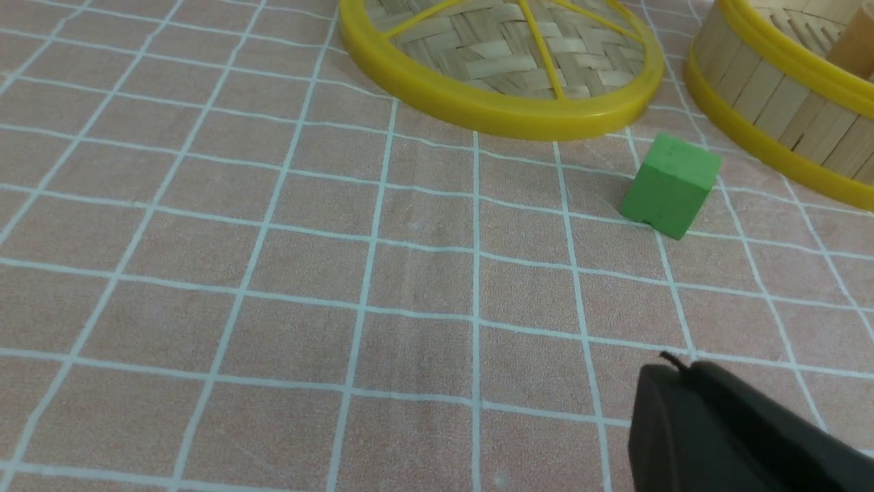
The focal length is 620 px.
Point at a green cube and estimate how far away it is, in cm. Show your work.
Pixel: (672, 184)
Endpoints: (651, 226), (693, 145)
Apparent size = sqrt((693 - 651)^2 + (226 - 145)^2) = 91 px
Physical size ≈ 4.7 cm
Depth = focal length * physical size / apparent size = 620 * 4.7 / 91 = 32.0 cm
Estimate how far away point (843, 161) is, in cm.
36.2
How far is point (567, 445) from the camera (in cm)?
23.2
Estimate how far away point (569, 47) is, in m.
0.386
